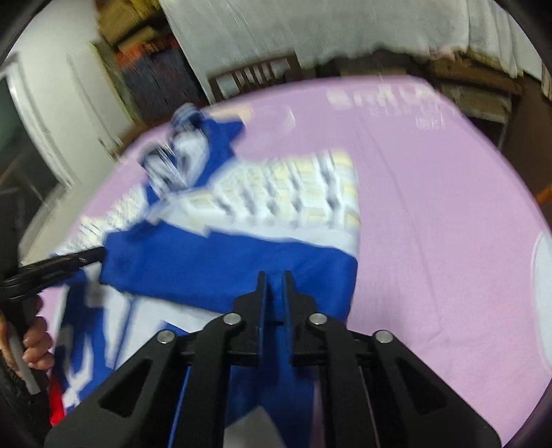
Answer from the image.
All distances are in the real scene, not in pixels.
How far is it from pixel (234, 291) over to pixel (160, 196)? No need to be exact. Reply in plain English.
Pixel (160, 196) lies at a distance from pixel (234, 291) of about 20 centimeters.

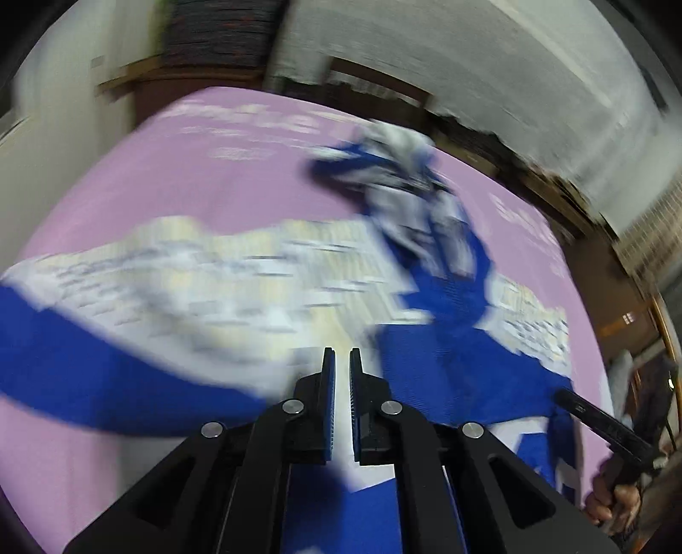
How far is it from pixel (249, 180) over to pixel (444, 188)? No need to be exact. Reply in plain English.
Pixel (444, 188) lies at a distance from pixel (249, 180) of about 21 centimeters.

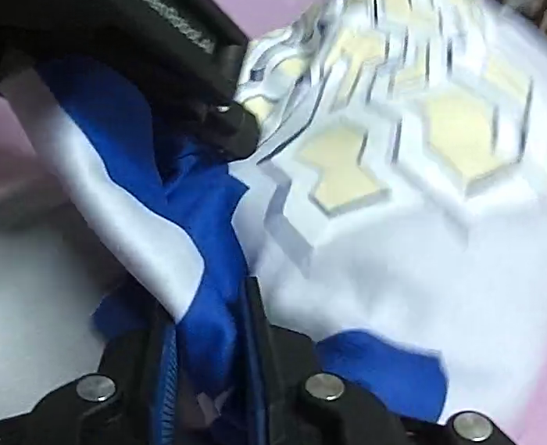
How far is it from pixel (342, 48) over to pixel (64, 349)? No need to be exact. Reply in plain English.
Pixel (64, 349) lies at a distance from pixel (342, 48) of about 16 centimeters.

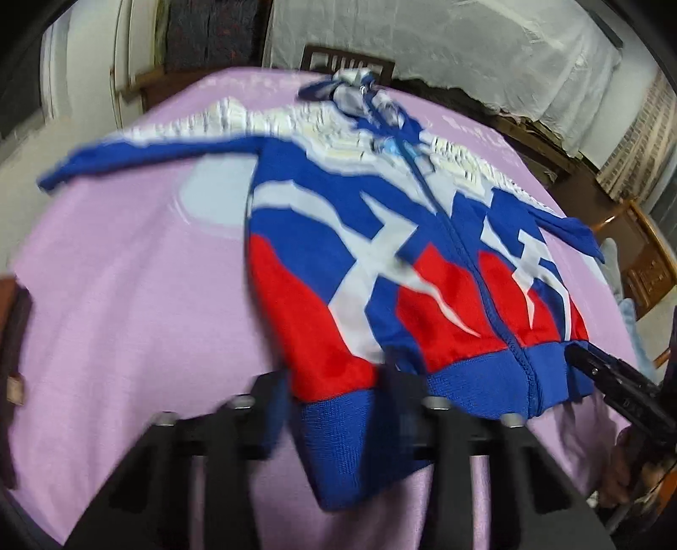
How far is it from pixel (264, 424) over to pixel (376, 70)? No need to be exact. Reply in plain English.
Pixel (376, 70) lies at a distance from pixel (264, 424) of about 117 centimeters.

